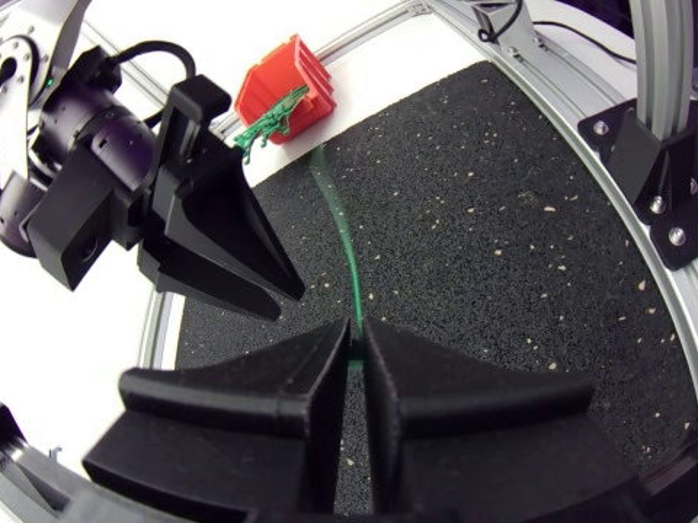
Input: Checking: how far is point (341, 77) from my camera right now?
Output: Approximately 24.1 inches
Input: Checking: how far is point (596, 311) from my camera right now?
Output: Approximately 7.4 inches
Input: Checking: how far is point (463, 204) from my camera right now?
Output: Approximately 11.7 inches
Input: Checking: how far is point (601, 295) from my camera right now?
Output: Approximately 7.4 inches
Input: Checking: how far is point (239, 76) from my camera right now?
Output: Approximately 28.8 inches
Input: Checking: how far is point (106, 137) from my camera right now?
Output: Approximately 5.1 inches
